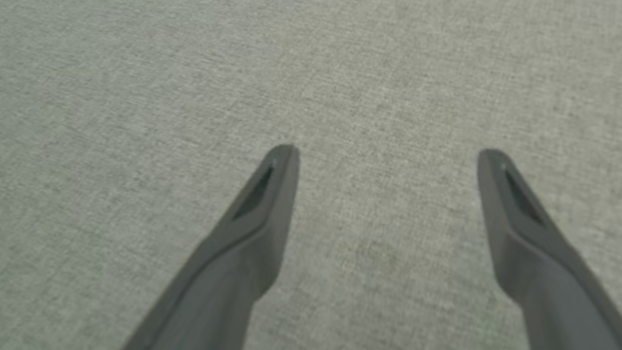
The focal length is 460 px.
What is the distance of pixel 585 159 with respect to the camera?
13.1 centimetres

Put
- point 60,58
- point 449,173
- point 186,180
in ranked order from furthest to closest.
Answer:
point 60,58 → point 186,180 → point 449,173

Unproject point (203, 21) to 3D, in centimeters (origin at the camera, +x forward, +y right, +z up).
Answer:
(21.2, -4.8, 7.0)

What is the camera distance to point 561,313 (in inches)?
2.57

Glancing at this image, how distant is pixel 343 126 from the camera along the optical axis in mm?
158

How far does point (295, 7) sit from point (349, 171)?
0.10 metres

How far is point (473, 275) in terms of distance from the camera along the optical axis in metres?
0.12

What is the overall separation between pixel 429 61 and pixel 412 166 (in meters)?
0.05

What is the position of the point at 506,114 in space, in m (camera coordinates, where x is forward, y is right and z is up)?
(0.147, 0.067, 0.021)

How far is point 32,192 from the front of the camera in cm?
17.0

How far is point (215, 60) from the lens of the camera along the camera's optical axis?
0.19m

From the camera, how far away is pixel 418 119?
153 mm

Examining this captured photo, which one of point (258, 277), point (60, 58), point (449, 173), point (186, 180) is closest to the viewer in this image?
point (258, 277)

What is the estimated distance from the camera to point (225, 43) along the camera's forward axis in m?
0.20

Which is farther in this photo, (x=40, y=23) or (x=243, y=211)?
(x=40, y=23)

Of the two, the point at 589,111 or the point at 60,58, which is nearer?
the point at 589,111

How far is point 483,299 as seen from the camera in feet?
0.37

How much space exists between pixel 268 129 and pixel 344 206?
43 mm

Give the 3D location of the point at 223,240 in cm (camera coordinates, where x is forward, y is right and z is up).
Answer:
(8.4, -1.5, -1.1)

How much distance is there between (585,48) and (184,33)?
0.557 feet

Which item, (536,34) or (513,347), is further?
(536,34)

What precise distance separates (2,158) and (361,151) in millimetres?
132

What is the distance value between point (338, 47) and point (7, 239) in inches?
5.12
